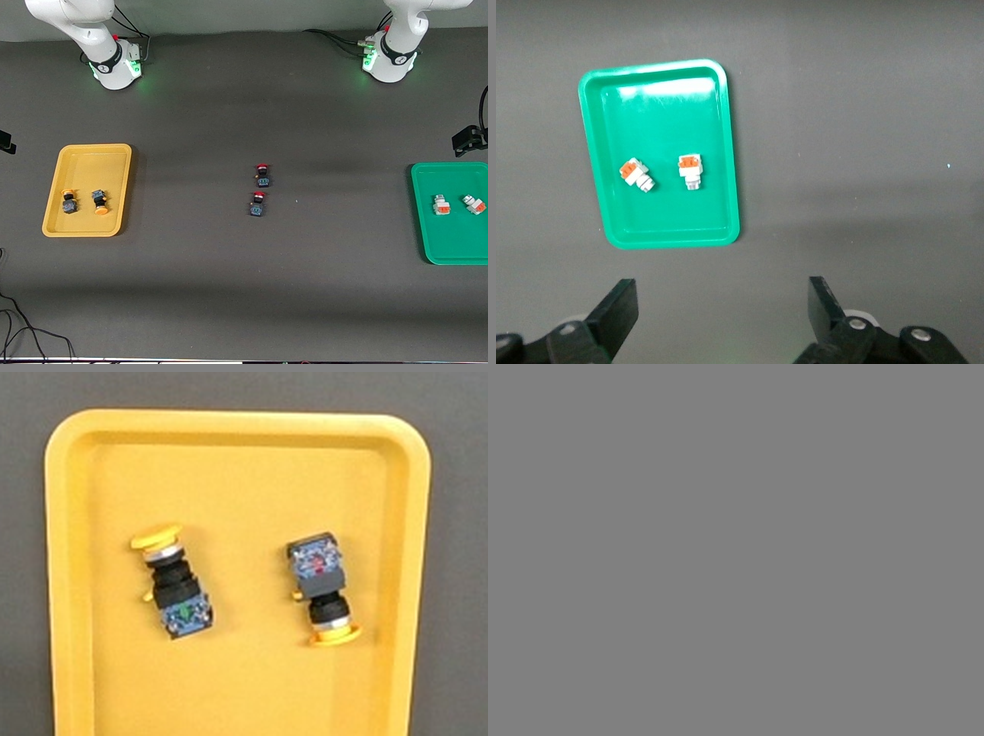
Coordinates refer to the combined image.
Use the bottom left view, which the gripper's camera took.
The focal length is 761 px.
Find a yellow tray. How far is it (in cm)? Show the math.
Location: (237, 732)
Opposite edges: (52, 628), (418, 635)
Apparent size = sqrt((418 - 52)**2 + (635 - 628)**2) = 366 px
Real size ~ 26.5 cm
Depth = focal length * real size / apparent size = 761 * 26.5 / 366 = 55.1 cm
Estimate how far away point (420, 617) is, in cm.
57.1
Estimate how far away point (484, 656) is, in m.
0.58
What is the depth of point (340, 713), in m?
0.59
